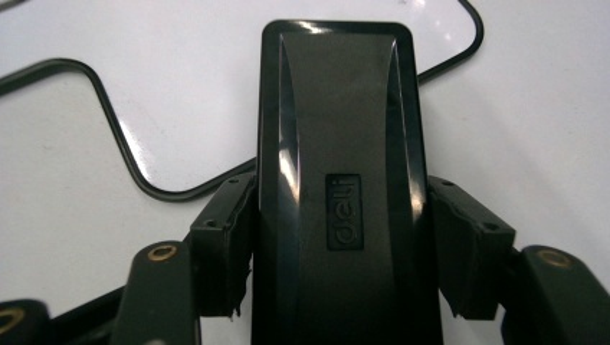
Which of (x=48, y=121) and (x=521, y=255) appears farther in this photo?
(x=48, y=121)

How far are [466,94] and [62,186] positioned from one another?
0.542 feet

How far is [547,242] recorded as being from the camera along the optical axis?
0.11 m

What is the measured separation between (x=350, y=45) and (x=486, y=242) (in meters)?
0.06

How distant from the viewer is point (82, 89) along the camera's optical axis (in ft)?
0.43

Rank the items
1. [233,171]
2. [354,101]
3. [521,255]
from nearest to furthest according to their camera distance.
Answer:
[521,255], [354,101], [233,171]

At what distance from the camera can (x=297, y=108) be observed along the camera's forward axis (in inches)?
3.20

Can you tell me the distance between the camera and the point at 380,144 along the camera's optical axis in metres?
0.08

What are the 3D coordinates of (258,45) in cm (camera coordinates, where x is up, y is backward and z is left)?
(5.5, -13.5, 2.0)

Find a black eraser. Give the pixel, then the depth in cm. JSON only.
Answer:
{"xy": [338, 164], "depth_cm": 7.9}

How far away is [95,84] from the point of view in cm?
12.9

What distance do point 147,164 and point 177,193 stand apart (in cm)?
1.7

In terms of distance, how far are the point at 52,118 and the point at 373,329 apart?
5.69 inches

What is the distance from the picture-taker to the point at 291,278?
0.07m

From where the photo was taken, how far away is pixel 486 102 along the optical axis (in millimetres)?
128

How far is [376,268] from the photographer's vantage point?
0.243 ft

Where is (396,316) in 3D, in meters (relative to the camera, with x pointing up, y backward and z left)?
(-0.034, -0.072, -0.021)

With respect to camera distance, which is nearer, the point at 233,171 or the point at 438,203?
the point at 438,203
